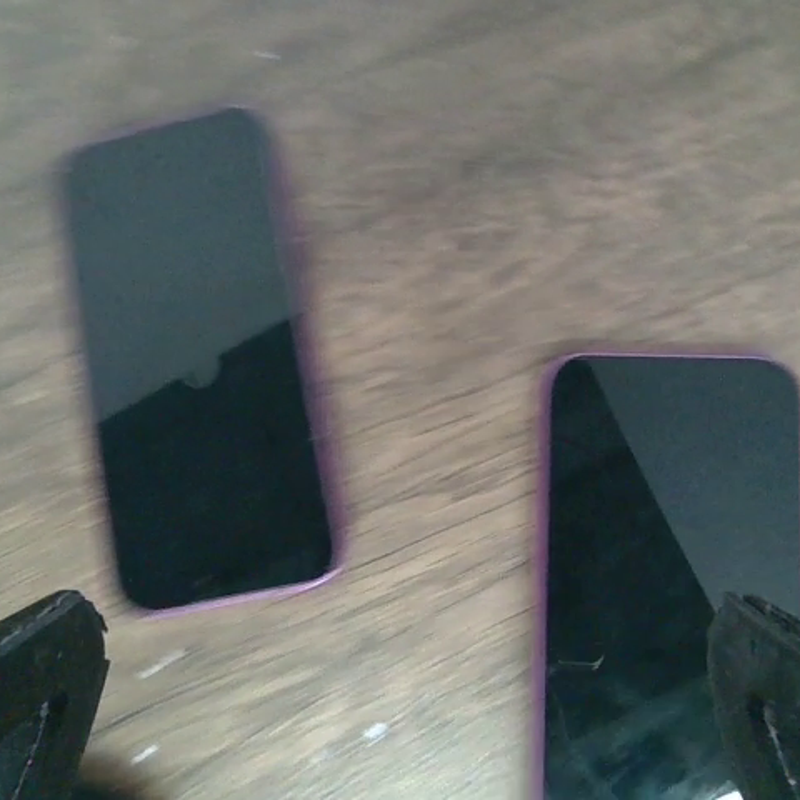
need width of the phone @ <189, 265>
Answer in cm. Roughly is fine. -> 7 cm.
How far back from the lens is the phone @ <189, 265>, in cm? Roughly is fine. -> 20 cm.
